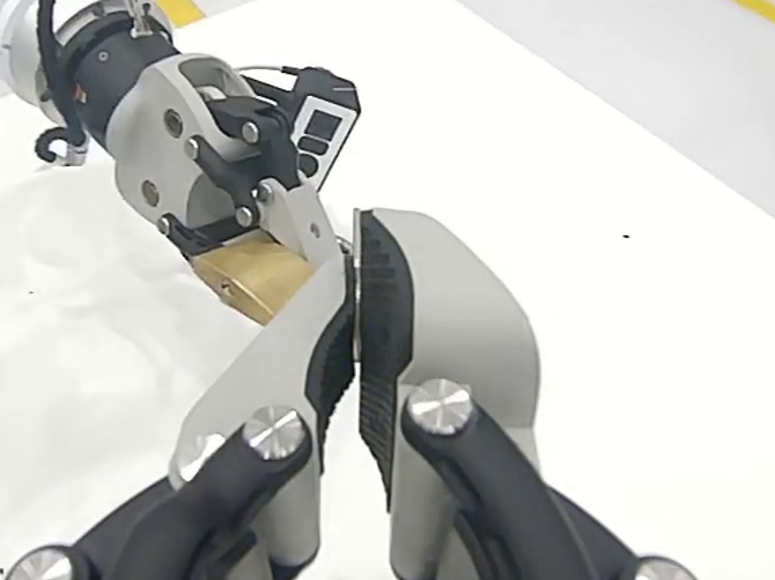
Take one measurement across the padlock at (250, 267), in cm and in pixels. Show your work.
Physical size ~ 3.2 cm
Endpoints: (222, 300), (274, 240)
Size in pixels = sqrt((274 - 222)**2 + (300 - 240)**2) = 79 px
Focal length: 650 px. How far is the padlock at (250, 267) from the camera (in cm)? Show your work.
Depth = focal length * physical size / size in pixels = 650 * 3.2 / 79 = 26.3 cm
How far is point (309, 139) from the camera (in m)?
0.36
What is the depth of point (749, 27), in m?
1.87
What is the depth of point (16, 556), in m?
0.32
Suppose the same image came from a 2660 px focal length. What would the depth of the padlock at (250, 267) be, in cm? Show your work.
Depth = focal length * physical size / size in pixels = 2660 * 3.2 / 79 = 107.7 cm
